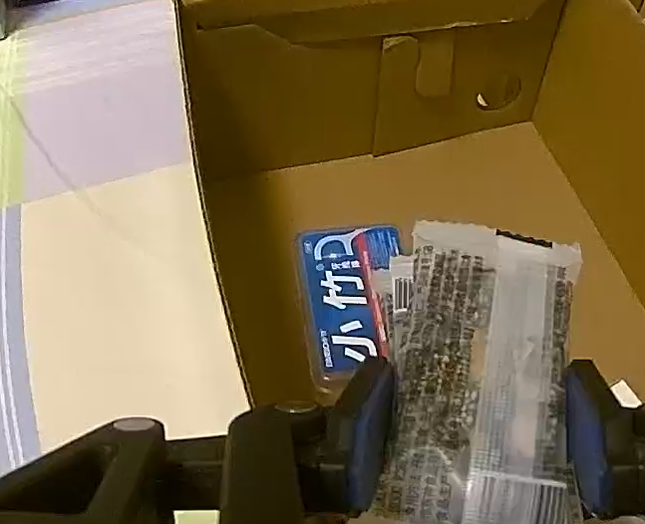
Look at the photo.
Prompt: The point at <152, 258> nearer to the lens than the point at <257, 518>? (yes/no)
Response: No

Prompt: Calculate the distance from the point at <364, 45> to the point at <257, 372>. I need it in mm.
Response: Straight line: 169 millimetres.

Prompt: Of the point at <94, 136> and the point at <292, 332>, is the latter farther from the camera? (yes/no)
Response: No

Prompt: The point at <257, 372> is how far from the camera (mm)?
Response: The point at <257, 372> sits about 353 millimetres away.

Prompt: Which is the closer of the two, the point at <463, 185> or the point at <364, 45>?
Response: The point at <364, 45> is in front.

